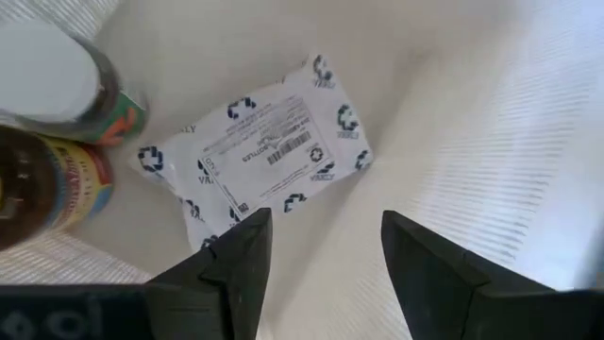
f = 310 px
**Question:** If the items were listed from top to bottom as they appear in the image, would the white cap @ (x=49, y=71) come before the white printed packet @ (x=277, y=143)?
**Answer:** yes

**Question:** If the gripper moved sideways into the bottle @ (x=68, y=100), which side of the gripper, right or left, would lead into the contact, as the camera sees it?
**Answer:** left

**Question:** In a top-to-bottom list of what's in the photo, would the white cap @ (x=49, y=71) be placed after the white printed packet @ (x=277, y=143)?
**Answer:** no

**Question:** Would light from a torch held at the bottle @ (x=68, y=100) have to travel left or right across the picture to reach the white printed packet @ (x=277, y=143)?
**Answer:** right

